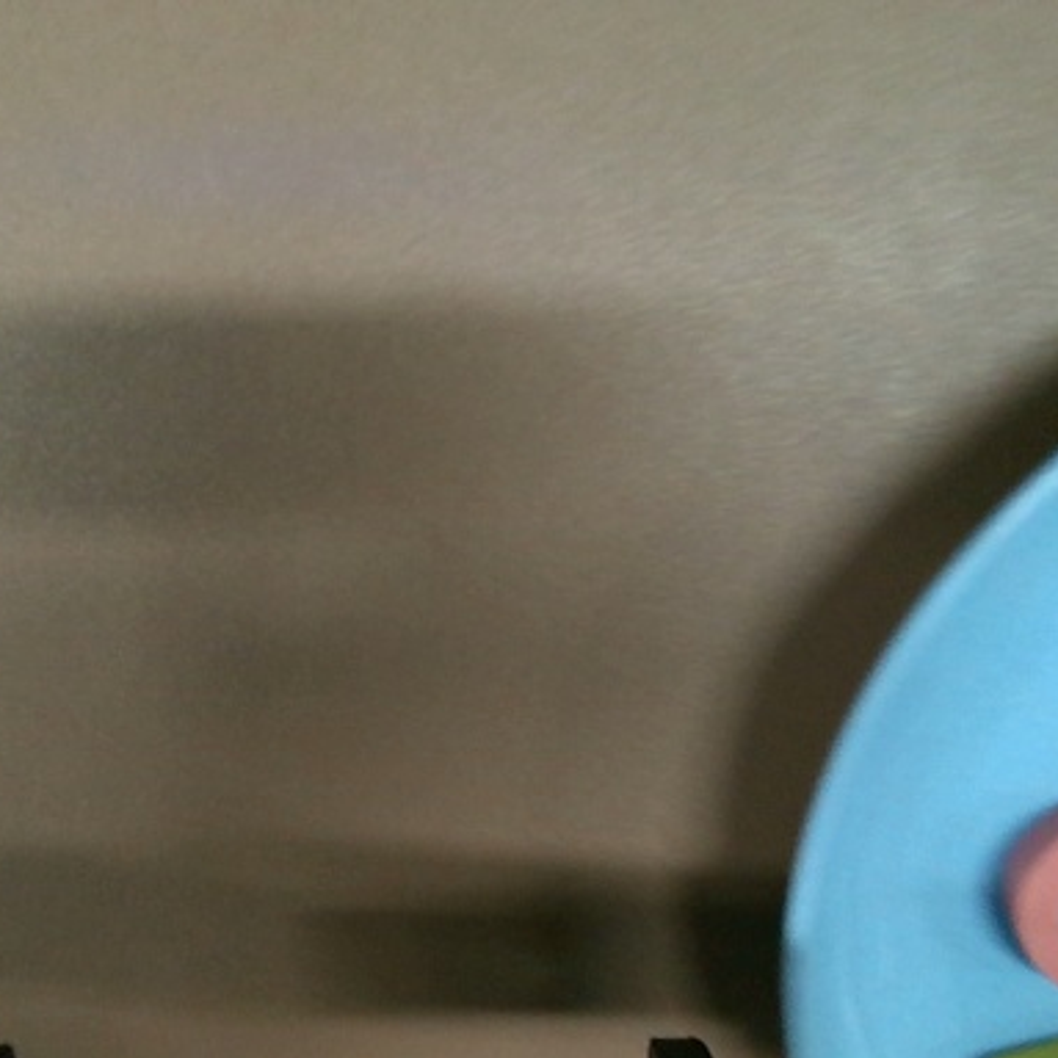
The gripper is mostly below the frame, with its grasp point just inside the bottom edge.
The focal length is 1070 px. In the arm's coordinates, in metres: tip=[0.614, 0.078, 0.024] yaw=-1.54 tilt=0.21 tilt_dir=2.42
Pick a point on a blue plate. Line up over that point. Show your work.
Blue plate: pixel (954, 830)
Where the gripper would land: (365, 965)
Gap right in the picture ≈ 0.093 m
Gap up in the picture ≈ 0.032 m
Picture right, in the arm's axes = (cos(yaw), sin(yaw)) = (cos(-1.54), sin(-1.54)) = (0.031, -1.000)
Picture up, in the arm's axes = (-sin(yaw), cos(yaw)) = (1.000, 0.031)
Move = gap right * picture right + gap up * picture up = 0.093 * (0.031, -1.000) + 0.032 * (1.000, 0.031) = (0.035, -0.092) m
New position = tip + move = (0.614, 0.078) + (0.035, -0.092) = (0.649, -0.014) m
Distance to move = sqrt(0.035^2 + (-0.092)^2) = 0.098 m
Lined up to begin with (within 0.02 m)? 0.098 >= 0.02, so no
